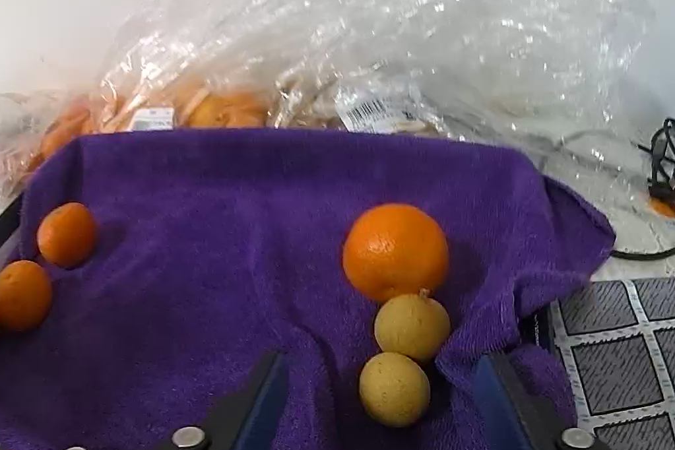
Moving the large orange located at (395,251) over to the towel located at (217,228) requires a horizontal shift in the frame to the left.
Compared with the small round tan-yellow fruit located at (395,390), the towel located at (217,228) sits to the left in the photo.
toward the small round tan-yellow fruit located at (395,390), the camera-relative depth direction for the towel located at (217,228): closer
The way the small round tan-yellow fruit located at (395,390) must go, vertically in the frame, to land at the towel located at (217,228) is up.
